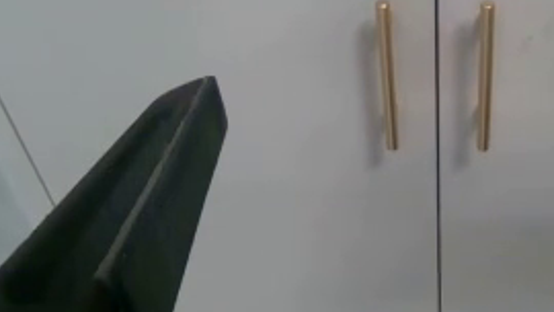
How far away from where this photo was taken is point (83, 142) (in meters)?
0.689

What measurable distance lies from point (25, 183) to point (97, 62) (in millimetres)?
193

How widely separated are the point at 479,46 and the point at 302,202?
9.92 inches

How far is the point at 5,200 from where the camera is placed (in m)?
0.747

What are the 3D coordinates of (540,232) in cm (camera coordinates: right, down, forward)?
(27.4, 8.2, 66.1)

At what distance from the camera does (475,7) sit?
19.82 inches

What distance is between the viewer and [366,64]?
22.09 inches

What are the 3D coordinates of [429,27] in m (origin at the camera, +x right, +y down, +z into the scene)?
(0.123, -0.104, 0.525)

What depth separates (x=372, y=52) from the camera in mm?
552

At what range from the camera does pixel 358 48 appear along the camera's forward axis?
0.551 m

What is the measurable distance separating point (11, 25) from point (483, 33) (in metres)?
0.392

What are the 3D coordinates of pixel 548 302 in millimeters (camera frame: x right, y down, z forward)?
(314, 173, 737)

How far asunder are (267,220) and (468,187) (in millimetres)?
213

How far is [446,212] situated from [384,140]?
0.115 m

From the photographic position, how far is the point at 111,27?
0.590 meters

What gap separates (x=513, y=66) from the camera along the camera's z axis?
1.747ft

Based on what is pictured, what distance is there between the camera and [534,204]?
0.635 meters
